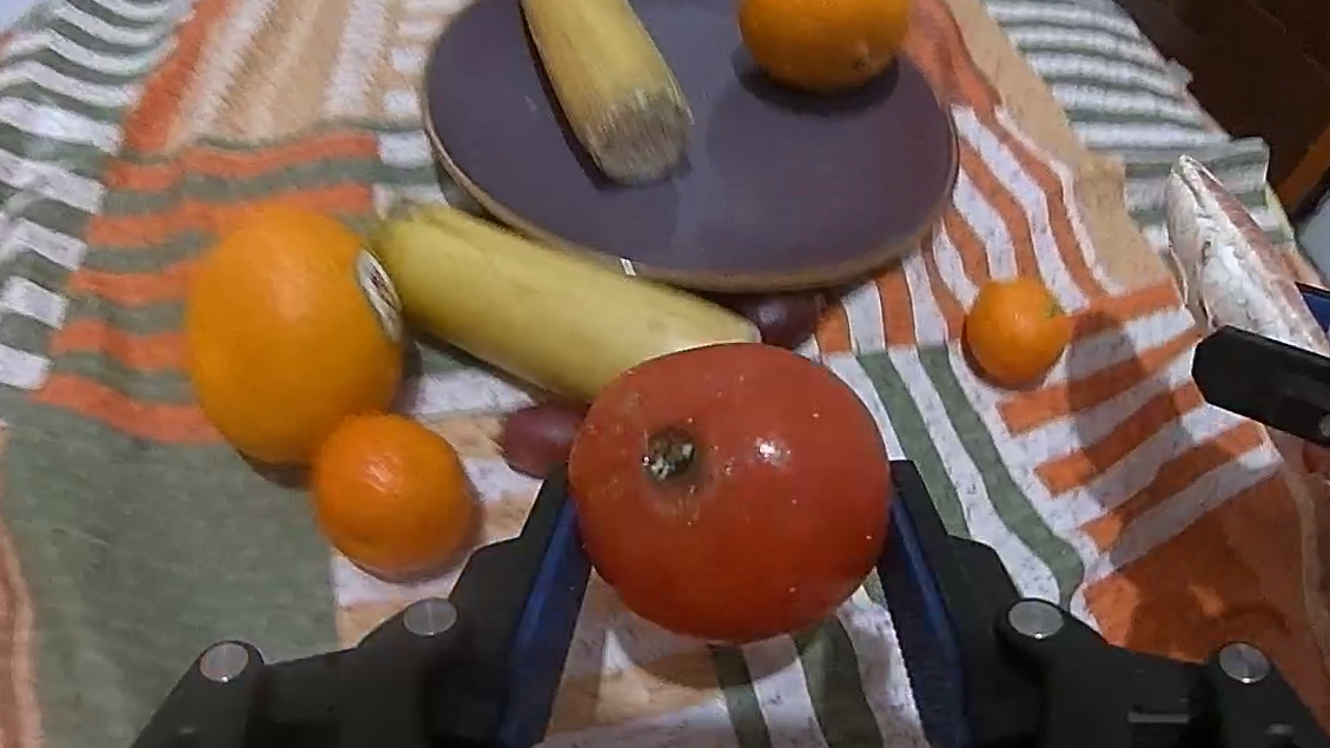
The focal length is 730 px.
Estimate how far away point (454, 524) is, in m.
0.14
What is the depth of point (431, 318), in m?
0.18
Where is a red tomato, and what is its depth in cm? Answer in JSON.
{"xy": [730, 487], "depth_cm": 9.1}
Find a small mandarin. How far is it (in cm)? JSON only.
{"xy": [395, 495], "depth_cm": 13.6}
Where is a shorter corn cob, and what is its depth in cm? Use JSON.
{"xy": [604, 80], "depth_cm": 21.5}
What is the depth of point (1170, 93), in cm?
36.2
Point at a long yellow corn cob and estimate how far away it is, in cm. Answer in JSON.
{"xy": [554, 303], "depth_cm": 17.1}
